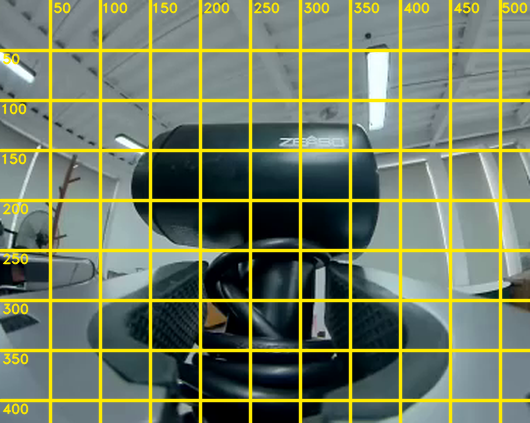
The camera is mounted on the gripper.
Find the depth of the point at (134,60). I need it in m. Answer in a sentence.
I'd estimate 1.78 metres.
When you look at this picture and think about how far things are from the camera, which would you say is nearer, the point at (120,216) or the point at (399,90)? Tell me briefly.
Should be the point at (399,90).
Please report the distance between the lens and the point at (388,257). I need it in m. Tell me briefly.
Roughly 3.47 metres.
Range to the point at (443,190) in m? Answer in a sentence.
The point at (443,190) sits about 3.16 metres away.
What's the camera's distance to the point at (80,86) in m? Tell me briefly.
Approximately 1.90 metres.
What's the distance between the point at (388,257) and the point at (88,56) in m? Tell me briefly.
approx 5.26 metres
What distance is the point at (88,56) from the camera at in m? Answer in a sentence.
Its depth is about 1.63 metres.
